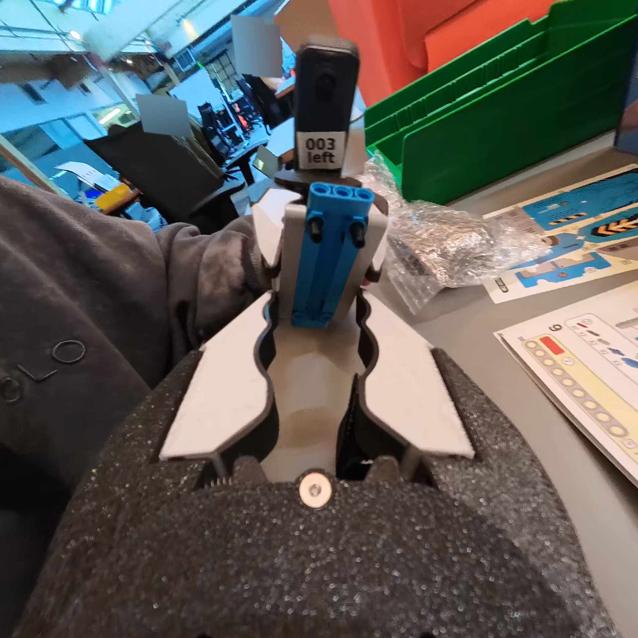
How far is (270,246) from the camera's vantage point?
129 millimetres

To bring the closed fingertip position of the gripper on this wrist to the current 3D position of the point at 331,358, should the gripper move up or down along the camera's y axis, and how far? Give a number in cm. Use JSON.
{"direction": "down", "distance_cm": 5.4}

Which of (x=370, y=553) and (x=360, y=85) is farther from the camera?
(x=360, y=85)

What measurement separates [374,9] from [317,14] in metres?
0.51

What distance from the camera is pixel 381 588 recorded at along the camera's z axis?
4.0cm

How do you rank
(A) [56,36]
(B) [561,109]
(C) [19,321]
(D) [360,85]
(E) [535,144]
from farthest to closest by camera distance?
(A) [56,36] → (D) [360,85] → (E) [535,144] → (B) [561,109] → (C) [19,321]

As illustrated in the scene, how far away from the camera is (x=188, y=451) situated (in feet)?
0.20

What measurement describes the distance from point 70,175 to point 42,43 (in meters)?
1.95

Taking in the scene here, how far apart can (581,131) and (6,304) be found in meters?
0.59

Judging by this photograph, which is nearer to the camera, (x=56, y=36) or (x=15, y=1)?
(x=15, y=1)

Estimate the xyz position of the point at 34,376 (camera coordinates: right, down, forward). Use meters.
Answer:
(-0.230, 0.046, 0.216)

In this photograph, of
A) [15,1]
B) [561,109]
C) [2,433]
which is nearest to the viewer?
[2,433]

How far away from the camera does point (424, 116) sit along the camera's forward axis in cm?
43.6

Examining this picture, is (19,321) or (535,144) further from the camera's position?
(535,144)

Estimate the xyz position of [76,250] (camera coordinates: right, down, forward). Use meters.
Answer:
(-0.240, -0.068, 0.265)

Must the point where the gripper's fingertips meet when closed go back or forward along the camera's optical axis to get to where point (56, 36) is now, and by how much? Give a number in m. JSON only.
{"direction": "forward", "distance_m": 4.045}

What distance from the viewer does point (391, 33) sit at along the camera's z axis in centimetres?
40.6

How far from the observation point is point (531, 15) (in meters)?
0.38

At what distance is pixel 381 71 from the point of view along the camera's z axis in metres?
0.47

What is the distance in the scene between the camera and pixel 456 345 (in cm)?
21.9

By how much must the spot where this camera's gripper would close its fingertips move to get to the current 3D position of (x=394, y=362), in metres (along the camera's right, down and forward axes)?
(0.025, 0.029, -0.066)

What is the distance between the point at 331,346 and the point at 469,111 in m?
0.28

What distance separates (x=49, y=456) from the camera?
0.736 ft

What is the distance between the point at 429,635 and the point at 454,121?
1.206 ft

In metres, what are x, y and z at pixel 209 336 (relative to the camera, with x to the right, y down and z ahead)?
(-0.138, 0.022, 0.338)

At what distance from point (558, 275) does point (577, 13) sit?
0.40 metres

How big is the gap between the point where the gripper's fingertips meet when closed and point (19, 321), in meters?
0.25
